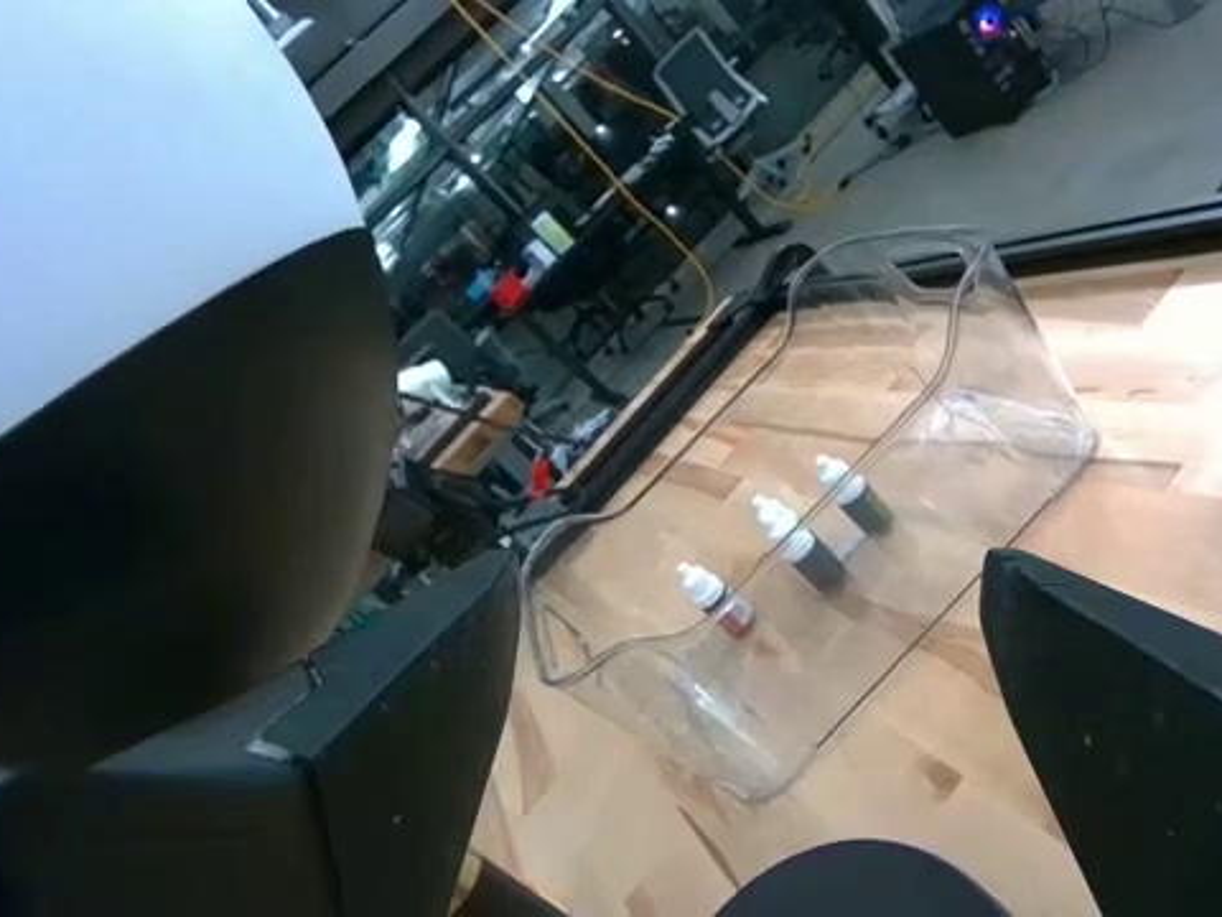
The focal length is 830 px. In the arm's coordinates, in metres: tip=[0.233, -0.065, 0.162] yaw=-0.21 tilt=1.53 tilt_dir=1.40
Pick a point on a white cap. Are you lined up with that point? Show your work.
White cap: pixel (703, 587)
Going straight down, the gripper lands: below the picture
Offset right in the picture ≈ -0.132 m
Offset up in the picture ≈ 0.287 m
Picture right, in the arm's axes = (cos(yaw), sin(yaw)) = (cos(-0.21), sin(-0.21)) = (0.978, -0.208)
Picture up, in the arm's axes = (-sin(yaw), cos(yaw)) = (0.208, 0.978)
Move = offset right · picture right + offset up · picture up = -0.132 · (0.978, -0.208) + 0.287 · (0.208, 0.978) = (-0.069, 0.308) m
New position = tip + move = (0.233, -0.065) + (-0.069, 0.308) = (0.164, 0.243) m
Length of the move = √((-0.069)² + 0.308²) = 0.316 m
Lined up (within 0.02 m)? 0.316 ≥ 0.02, so no
